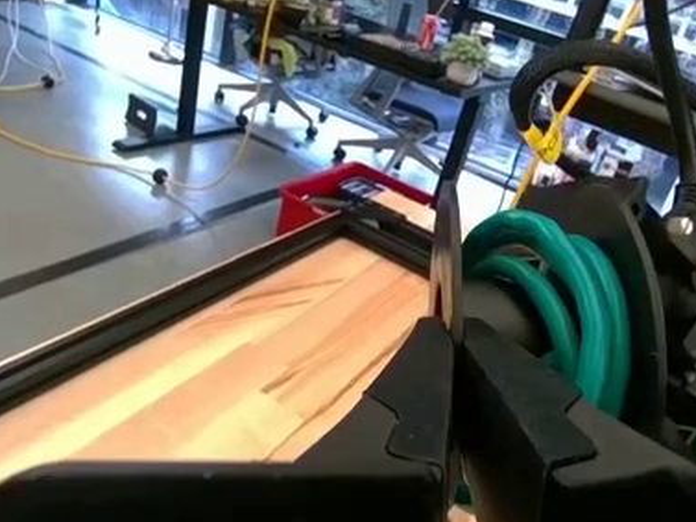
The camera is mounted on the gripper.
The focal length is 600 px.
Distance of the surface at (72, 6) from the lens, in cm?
488.0 centimetres
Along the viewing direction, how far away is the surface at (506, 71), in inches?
87.3 inches
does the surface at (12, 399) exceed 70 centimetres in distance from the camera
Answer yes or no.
No
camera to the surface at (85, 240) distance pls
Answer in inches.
84.7 inches
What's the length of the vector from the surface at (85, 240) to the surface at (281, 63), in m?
1.833 metres
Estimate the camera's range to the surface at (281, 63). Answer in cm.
352.4 centimetres
